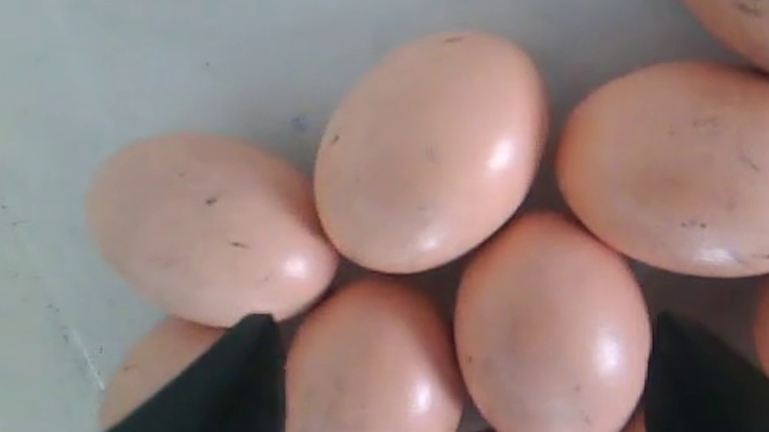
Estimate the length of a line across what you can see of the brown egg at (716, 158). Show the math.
Physical size ≈ 3.9 cm
Edge pixels: (688, 273), (739, 70)
Apparent size = sqrt((739 - 688)^2 + (273 - 70)^2) = 209 px
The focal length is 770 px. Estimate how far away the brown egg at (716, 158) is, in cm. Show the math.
Distance = focal length * physical size / apparent size = 770 * 3.9 / 209 = 14.4 cm
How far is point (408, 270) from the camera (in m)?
0.159
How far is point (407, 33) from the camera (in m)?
0.185
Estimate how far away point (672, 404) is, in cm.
10.4
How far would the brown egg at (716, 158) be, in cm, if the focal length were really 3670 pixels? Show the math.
Distance = focal length * physical size / apparent size = 3670 * 3.9 / 209 = 68.5 cm
